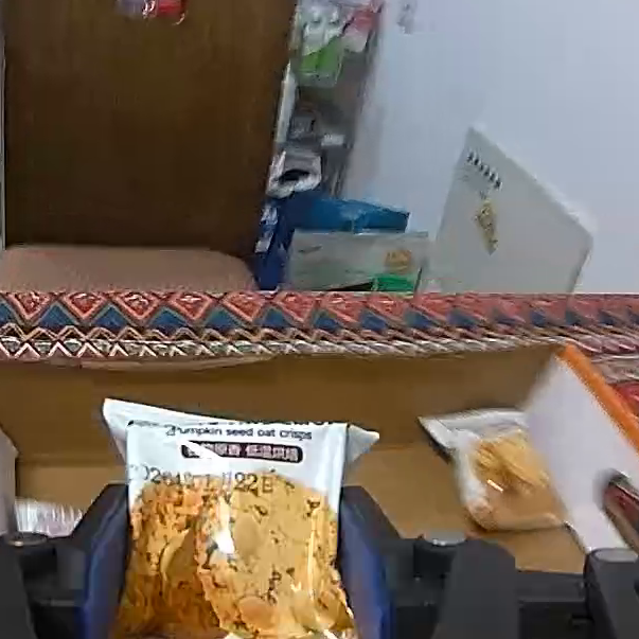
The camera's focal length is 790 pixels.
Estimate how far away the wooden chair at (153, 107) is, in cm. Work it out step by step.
Real size ≈ 37.5 cm
Edges: (2, 99), (282, 115)
Apparent size = √((282 - 2)² + (115 - 99)²) = 280 px
Distance from the camera = focal length · real size / apparent size = 790 · 37.5 / 280 = 105.8 cm
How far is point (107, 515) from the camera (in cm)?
12.4
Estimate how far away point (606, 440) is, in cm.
38.0
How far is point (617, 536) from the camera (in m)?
0.361
